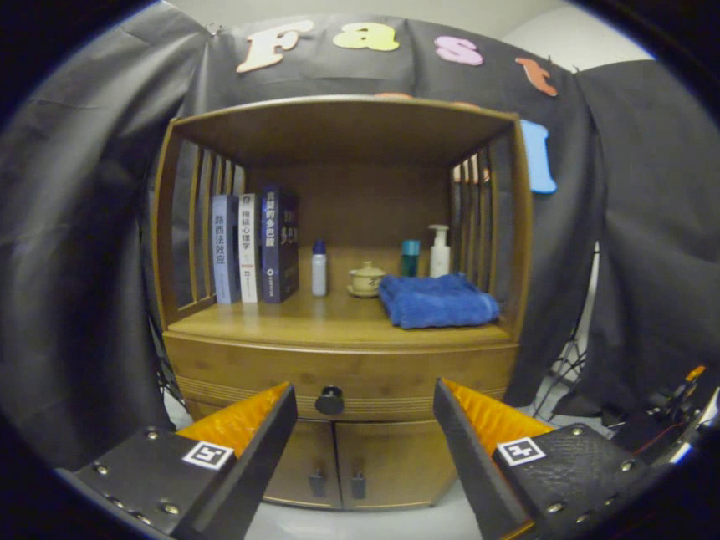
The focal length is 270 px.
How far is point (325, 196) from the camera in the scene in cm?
67.2

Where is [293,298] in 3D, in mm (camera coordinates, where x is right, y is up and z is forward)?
(-144, -70, 575)

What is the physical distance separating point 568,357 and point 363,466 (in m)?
1.233

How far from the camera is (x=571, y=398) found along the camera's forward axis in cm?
87.7

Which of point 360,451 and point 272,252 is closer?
point 360,451

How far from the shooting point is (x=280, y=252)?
21.32 inches

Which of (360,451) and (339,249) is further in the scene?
(339,249)

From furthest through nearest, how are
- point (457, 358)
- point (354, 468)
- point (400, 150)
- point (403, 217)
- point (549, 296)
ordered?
1. point (549, 296)
2. point (403, 217)
3. point (400, 150)
4. point (354, 468)
5. point (457, 358)

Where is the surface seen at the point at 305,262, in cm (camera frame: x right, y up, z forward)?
(-14.0, 2.2, 69.4)

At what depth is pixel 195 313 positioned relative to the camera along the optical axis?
0.435m

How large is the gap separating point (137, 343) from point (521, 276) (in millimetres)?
924

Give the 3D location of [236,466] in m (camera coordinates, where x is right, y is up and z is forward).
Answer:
(-0.041, -0.071, 0.058)

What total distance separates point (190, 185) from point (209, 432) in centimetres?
79.5

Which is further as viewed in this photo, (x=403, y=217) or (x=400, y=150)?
(x=403, y=217)

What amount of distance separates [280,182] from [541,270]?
85.0 centimetres

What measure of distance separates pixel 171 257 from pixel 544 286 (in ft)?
3.328

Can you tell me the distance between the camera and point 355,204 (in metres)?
0.677

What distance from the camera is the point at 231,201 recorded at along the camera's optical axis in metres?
0.505

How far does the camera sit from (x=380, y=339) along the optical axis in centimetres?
36.2

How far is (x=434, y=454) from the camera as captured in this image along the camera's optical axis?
1.250 ft

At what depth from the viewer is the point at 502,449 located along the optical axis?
0.199ft

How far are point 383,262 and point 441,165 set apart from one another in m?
0.330

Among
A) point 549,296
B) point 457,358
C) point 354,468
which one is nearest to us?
point 457,358
